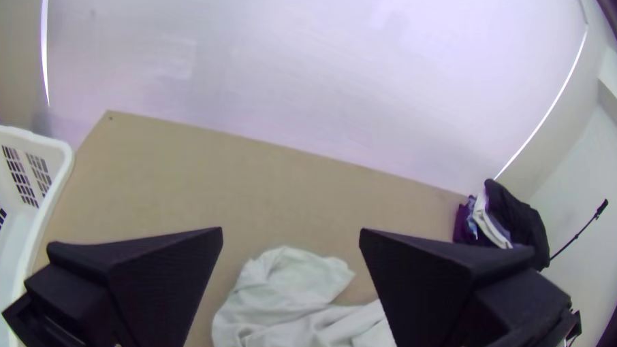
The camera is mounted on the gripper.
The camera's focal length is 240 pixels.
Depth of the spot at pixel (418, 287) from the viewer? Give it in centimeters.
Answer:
6.5 centimeters
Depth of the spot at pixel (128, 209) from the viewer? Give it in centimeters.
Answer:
24.8 centimeters
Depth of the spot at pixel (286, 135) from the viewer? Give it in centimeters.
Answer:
60.4 centimeters
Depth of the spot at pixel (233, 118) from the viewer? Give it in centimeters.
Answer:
54.3 centimeters
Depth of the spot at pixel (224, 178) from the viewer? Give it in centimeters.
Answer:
36.1 centimeters
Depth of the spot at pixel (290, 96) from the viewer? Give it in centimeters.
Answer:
52.6 centimeters
